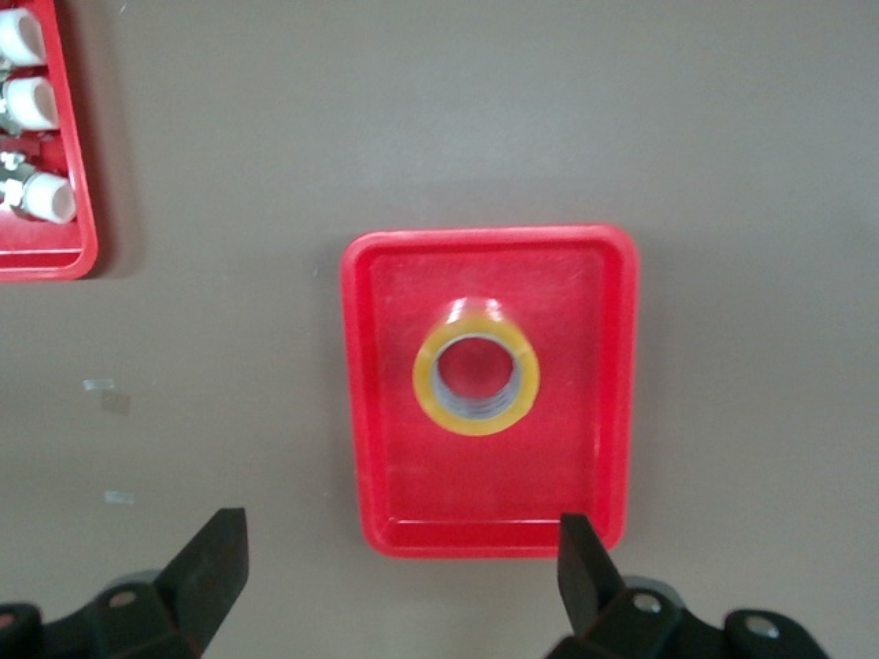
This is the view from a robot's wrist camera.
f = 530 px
The estimated width of the tray seen at (379, 455) is 27 centimetres.
The camera's distance to the tray seen at (379, 455) comes out to 54 centimetres.
The camera is separated from the tape seen at (477, 382) by 53 centimetres.
The estimated distance from the tape seen at (477, 382) to the tray seen at (379, 455) is 13 centimetres.
